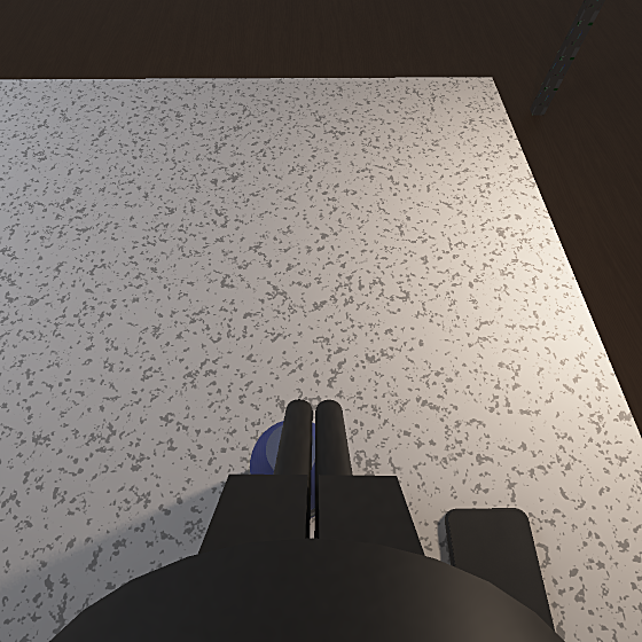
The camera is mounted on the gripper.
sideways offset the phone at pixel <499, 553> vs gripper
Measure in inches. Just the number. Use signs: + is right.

+6.2

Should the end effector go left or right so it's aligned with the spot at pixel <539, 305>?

right

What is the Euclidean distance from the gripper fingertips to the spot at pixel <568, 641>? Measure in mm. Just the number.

334

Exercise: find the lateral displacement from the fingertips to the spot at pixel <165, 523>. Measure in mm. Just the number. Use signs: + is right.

-134

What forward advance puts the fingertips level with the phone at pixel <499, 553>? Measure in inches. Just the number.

5.6

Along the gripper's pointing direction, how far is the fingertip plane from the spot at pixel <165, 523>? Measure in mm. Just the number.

162

